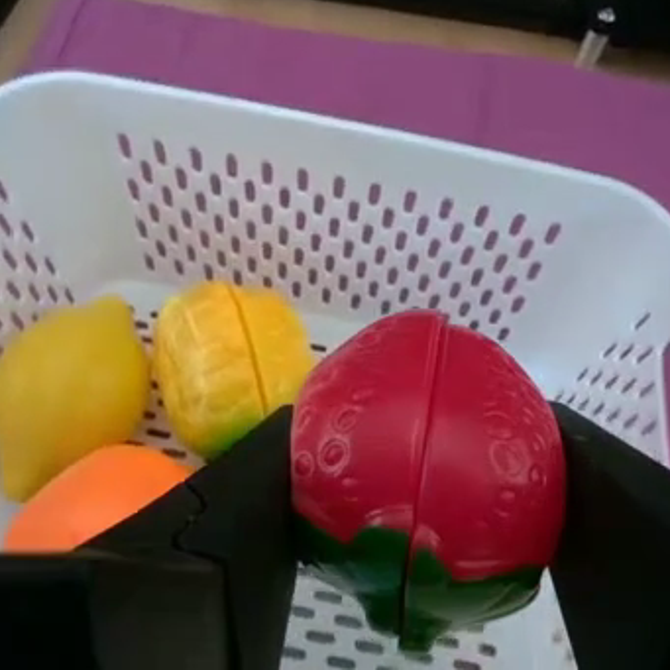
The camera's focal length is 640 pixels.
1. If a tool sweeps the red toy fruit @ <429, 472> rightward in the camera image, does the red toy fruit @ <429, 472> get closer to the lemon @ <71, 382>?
no
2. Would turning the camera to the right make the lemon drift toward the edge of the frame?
yes
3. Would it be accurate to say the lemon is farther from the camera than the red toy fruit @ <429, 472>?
yes
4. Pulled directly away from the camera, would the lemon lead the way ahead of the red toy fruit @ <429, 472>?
yes
